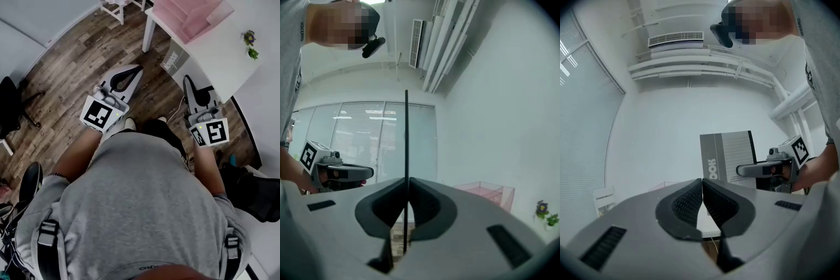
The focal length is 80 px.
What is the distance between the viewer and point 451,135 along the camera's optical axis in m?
1.54

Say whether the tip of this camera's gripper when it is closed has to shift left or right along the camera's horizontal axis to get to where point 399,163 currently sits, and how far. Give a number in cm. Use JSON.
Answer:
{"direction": "left", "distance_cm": 31.0}

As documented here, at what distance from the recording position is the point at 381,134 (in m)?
1.38

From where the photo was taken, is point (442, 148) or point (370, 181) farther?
point (442, 148)

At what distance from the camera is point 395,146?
139.3cm

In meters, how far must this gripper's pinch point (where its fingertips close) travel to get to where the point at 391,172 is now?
1.37

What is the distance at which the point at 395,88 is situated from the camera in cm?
161.8

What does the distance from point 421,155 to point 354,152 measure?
1.25 meters

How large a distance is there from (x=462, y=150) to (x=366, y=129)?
1.67 metres

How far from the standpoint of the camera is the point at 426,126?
160.4cm

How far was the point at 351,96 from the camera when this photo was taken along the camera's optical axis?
53.76 inches

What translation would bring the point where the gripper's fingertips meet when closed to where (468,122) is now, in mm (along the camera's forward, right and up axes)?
(1004, 726, 289)

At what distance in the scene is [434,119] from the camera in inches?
65.85

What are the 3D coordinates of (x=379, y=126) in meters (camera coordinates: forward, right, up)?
(1.397, -0.739, 0.261)

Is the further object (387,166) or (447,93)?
(447,93)

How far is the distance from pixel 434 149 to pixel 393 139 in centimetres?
77.7

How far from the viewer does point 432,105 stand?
1.70 metres

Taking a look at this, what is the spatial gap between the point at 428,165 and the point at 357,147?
134.7cm

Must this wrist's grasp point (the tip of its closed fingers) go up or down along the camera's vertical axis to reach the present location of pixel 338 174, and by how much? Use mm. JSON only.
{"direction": "down", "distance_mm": 22}

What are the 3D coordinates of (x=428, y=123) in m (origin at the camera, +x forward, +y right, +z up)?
(1.622, 0.170, 0.317)

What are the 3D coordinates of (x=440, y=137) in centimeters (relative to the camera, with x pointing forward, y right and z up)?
(159.1, 39.4, 4.7)

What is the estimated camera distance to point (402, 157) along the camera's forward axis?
1388mm

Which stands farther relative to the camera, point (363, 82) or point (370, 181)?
point (363, 82)

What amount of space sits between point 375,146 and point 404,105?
1.00 m

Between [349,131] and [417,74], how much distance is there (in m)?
2.13
